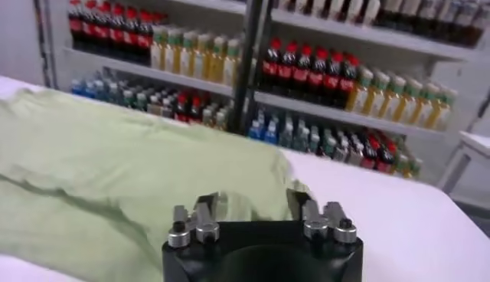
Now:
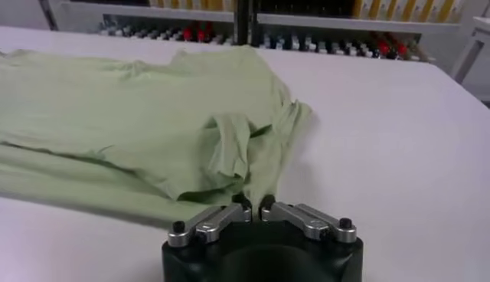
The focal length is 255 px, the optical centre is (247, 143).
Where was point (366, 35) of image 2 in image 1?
[357, 127]
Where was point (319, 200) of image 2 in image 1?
out of view
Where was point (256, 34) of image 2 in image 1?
[251, 109]
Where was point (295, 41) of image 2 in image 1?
[289, 123]
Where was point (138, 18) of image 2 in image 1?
[138, 76]
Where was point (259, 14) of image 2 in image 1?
[256, 93]
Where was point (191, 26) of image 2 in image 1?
[189, 92]
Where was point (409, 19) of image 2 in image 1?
[399, 121]
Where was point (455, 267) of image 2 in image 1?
out of view
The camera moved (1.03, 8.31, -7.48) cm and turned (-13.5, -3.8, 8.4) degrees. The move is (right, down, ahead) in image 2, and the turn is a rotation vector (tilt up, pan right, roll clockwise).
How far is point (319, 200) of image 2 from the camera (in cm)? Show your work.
Same point in image 1: out of view, so can't triangulate
Depth ~ 25.6 cm
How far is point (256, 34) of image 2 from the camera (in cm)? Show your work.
Same point in image 1: (251, 109)
Lens distortion: small
Corrected for the turn = (251, 109) rotated by (13.5, 3.8, -8.4) degrees = (259, 43)
Shift in y = 43 - 34 = 9 px, too small to triangulate
Depth ~ 124.0 cm
